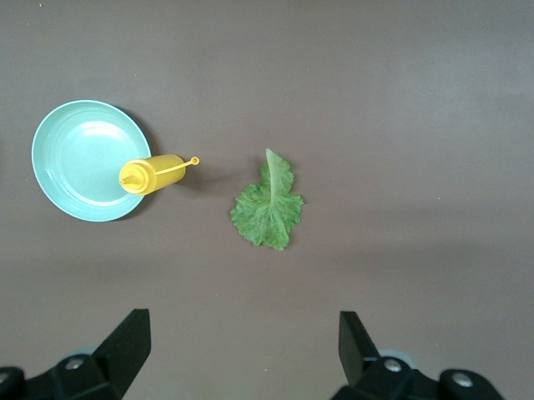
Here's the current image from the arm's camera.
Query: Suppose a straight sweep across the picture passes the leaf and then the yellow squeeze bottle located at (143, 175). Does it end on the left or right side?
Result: left
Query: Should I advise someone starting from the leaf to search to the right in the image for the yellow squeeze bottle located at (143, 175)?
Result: no
